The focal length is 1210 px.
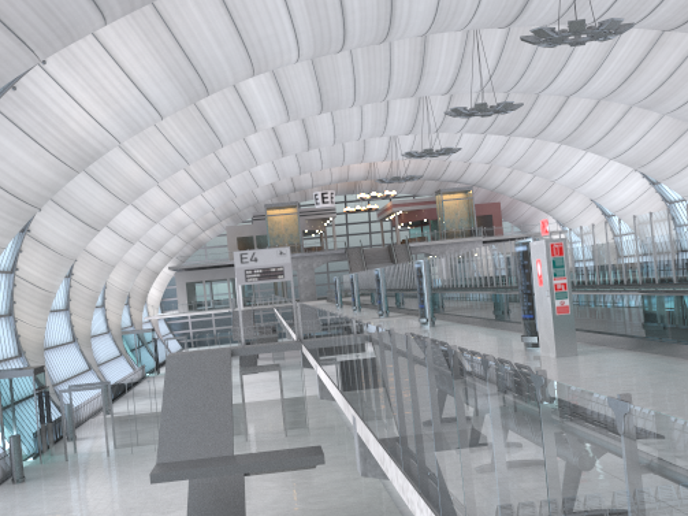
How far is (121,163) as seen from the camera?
64022 mm

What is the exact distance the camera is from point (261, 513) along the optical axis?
3534 centimetres

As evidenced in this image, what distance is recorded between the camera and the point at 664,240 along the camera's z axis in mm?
21267

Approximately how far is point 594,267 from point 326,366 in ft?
28.6

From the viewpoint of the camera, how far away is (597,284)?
2585cm

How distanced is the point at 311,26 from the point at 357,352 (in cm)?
3637

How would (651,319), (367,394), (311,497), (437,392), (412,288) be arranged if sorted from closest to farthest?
1. (437,392)
2. (367,394)
3. (651,319)
4. (311,497)
5. (412,288)

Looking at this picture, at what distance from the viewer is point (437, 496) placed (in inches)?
281

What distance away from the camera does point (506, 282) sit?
35359mm

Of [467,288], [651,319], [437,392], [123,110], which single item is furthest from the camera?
[123,110]

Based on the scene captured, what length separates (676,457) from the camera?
2765 millimetres

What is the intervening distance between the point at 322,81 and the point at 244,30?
735 inches

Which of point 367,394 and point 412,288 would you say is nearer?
point 367,394

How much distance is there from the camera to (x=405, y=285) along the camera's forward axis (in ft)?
198

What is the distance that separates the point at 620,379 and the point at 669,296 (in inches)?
120

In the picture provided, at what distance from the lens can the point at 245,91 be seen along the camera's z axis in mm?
63396

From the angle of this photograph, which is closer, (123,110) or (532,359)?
(532,359)

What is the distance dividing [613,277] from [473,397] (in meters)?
19.7

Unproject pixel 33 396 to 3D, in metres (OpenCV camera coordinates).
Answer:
(-13.20, 5.89, 52.49)

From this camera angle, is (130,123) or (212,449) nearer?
(212,449)

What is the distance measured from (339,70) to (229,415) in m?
37.9

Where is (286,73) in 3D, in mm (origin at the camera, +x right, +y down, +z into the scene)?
(-2950, -9565, 63086)

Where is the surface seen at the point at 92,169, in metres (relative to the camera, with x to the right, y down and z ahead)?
(-12.91, -4.57, 63.22)
